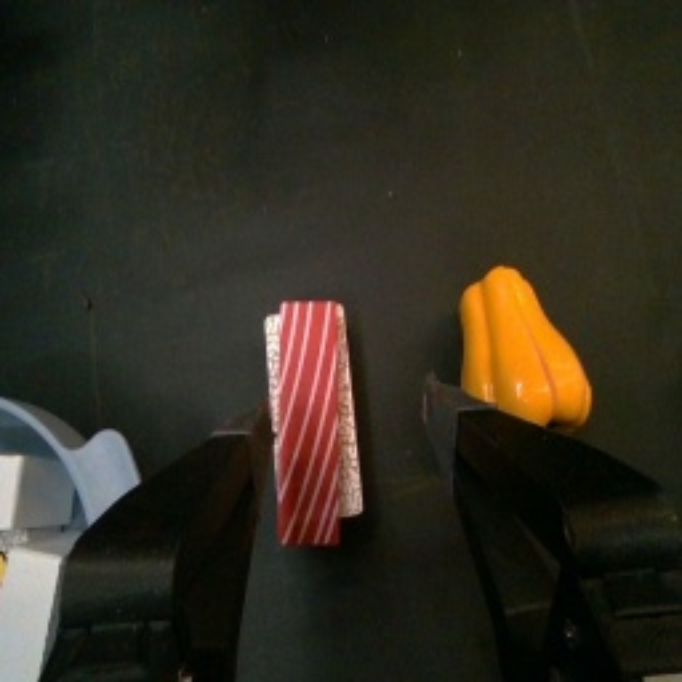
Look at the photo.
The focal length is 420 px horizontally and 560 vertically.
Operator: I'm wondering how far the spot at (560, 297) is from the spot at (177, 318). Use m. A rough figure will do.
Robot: 0.19
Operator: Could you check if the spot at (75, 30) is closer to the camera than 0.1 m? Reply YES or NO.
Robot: NO.
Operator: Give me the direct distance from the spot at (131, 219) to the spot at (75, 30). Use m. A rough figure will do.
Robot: 0.09
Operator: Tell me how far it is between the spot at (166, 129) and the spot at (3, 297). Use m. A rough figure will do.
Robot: 0.10
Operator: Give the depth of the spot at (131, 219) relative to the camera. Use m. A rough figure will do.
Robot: 0.21
